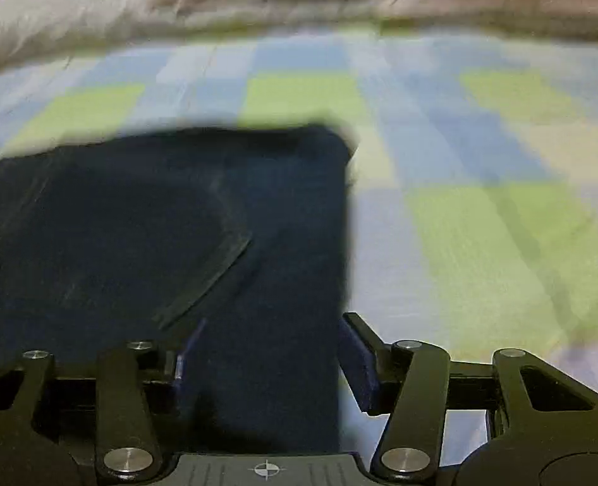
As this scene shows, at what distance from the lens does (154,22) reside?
87.1 centimetres

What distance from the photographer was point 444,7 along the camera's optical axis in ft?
2.74

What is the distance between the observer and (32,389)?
0.07 meters

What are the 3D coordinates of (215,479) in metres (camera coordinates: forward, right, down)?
(0.057, -0.011, 0.032)

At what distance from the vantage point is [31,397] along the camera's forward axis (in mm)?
69

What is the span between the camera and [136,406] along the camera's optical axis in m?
0.07

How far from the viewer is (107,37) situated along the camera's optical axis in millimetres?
877

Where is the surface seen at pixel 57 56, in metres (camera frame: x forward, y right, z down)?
(0.868, -0.517, -0.400)

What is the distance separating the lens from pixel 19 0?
93.6 cm

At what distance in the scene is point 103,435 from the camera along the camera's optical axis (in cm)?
6.4

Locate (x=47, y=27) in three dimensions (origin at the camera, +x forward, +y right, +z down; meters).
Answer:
(0.853, -0.546, -0.470)

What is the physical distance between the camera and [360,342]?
111 millimetres
